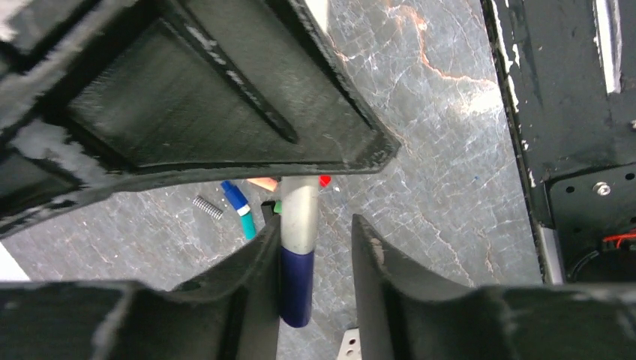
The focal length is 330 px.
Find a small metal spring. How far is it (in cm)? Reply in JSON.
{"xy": [199, 202], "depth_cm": 36.4}
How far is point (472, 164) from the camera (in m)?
0.286
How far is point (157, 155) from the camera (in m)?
0.080
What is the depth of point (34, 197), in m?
0.067
